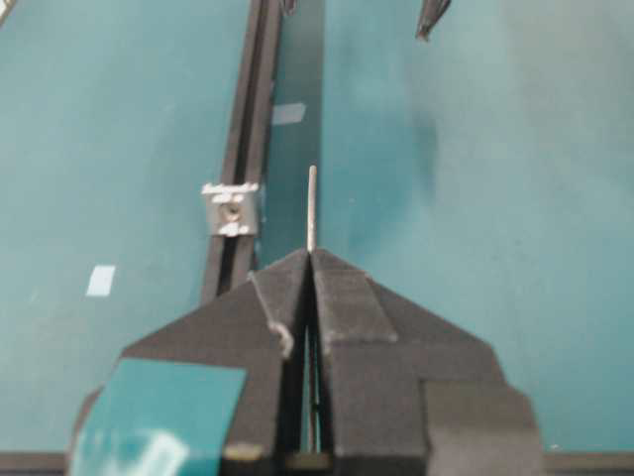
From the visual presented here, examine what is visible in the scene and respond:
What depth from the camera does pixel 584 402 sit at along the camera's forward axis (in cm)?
26.6

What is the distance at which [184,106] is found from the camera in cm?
39.7

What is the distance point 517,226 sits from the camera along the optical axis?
33.0 cm

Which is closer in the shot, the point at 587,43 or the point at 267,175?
the point at 267,175

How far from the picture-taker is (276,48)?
38.2cm

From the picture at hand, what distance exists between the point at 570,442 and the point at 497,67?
255 mm

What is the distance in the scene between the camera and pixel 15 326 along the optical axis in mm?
295

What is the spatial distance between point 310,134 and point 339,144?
0.019 metres

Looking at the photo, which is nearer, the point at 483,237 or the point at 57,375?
the point at 57,375

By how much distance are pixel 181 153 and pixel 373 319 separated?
11.65 inches

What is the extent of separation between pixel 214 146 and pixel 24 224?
0.111 meters

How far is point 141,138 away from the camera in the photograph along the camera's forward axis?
37.9 cm

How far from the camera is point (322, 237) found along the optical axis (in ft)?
1.074

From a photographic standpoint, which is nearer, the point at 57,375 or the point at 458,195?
the point at 57,375

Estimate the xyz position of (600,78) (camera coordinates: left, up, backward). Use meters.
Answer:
(-0.183, 0.107, -0.409)

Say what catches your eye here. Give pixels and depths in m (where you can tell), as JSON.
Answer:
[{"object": "small silver metal fitting", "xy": [233, 208], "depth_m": 0.269}, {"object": "pale label", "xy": [100, 282], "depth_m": 0.310}, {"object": "wire", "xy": [311, 208]}, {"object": "teal worktop", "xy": [475, 197], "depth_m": 0.344}, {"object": "black rail", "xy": [251, 108], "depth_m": 0.342}]

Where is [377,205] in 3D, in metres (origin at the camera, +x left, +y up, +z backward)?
(-0.034, 0.022, -0.341)

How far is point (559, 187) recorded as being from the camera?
0.347 metres
